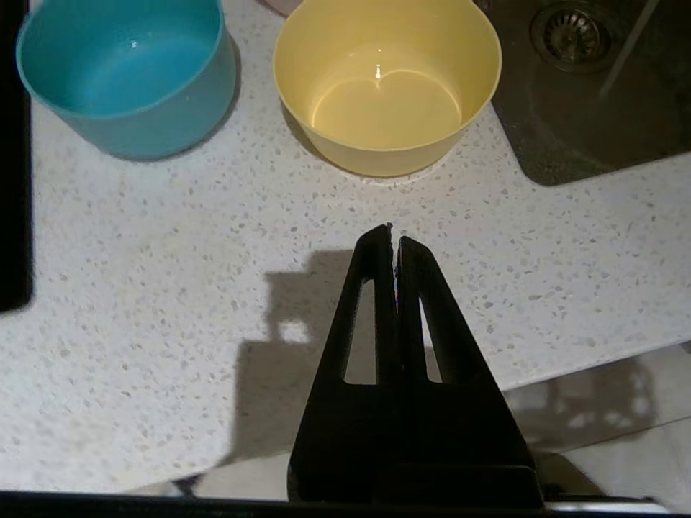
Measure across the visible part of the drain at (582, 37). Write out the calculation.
Actual span ≈ 5.5 cm
Endpoints: (531, 37), (613, 37)
Apparent span = 613 − 531 = 82 px
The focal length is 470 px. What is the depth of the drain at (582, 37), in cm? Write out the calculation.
Distance = focal length × actual span / apparent span = 470 × 5.5 / 82 = 31.5 cm
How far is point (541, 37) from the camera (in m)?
0.314
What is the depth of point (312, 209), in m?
0.284
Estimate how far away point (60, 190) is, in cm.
29.7
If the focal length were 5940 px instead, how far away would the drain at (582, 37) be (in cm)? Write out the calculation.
Distance = focal length × actual span / apparent span = 5940 × 5.5 / 82 = 398.4 cm
